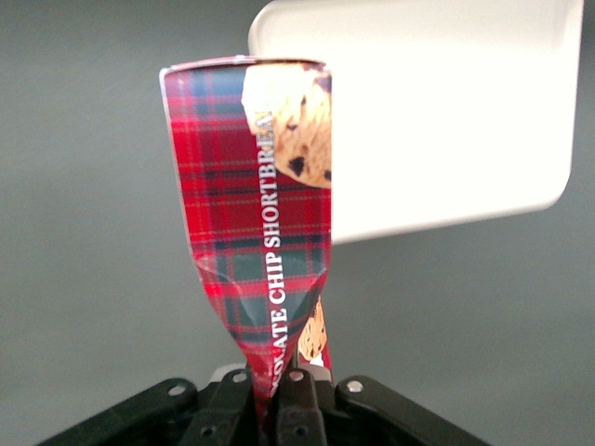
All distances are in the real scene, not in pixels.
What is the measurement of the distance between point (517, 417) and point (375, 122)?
1.588 ft

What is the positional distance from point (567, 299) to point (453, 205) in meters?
0.229

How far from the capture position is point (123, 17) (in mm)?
351

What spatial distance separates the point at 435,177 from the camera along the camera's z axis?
425mm

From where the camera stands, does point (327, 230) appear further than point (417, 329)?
No

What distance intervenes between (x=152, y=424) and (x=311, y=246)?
0.213ft

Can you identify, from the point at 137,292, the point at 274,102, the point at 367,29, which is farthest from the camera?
the point at 137,292

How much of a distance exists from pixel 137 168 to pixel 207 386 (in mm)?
339

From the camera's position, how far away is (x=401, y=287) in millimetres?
469

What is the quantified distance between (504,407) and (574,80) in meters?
0.449

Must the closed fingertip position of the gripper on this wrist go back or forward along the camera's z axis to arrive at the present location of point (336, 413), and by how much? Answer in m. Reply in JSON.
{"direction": "back", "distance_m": 0.058}

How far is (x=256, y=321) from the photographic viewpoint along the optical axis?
0.106 m

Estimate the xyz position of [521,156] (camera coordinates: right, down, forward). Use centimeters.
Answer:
(26.5, -8.5, 42.9)

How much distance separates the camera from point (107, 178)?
0.399 meters

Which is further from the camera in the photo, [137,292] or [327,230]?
[137,292]

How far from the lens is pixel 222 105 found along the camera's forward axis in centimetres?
9.0

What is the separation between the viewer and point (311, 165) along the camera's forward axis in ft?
0.318

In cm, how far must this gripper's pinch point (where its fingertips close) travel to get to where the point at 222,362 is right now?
34.0

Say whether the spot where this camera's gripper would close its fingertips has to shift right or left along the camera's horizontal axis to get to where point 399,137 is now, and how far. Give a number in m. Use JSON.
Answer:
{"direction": "right", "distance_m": 0.124}

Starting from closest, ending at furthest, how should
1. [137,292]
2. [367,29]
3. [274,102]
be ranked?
[274,102] < [367,29] < [137,292]

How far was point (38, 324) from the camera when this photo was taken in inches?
17.08

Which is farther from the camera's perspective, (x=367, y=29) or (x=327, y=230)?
(x=367, y=29)

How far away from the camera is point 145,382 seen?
463 mm

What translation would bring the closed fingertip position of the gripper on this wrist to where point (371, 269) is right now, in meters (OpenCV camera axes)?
(0.103, 0.001, 0.295)

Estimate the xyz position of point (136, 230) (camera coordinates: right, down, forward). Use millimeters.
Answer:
(-191, 4, 419)

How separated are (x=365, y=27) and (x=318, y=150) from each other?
0.335 m

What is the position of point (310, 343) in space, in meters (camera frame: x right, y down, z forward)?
(0.004, 0.051, 0.158)
